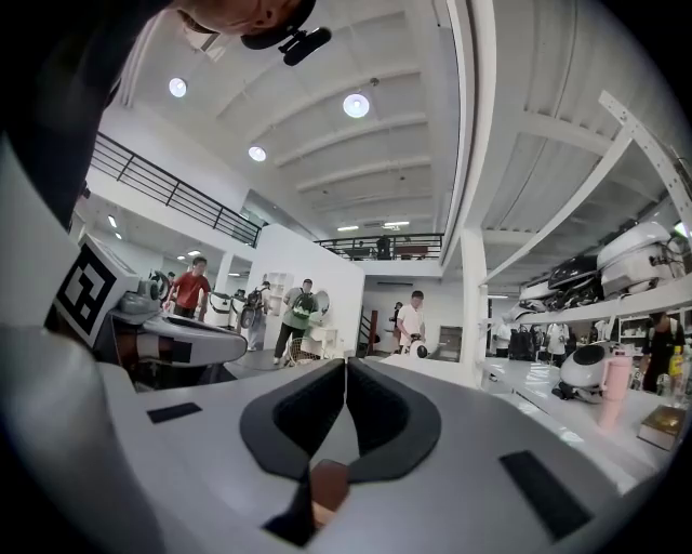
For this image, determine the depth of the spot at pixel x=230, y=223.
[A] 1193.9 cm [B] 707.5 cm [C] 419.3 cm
C
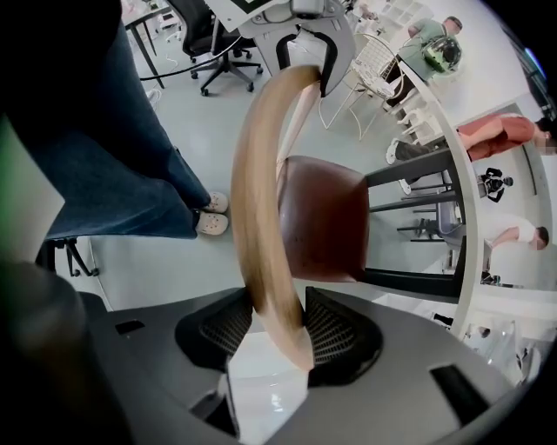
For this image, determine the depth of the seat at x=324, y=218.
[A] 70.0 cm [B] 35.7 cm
B
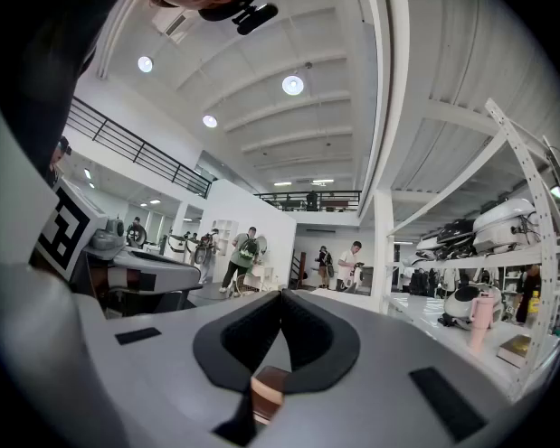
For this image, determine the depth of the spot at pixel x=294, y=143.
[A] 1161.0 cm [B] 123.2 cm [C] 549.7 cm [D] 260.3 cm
C
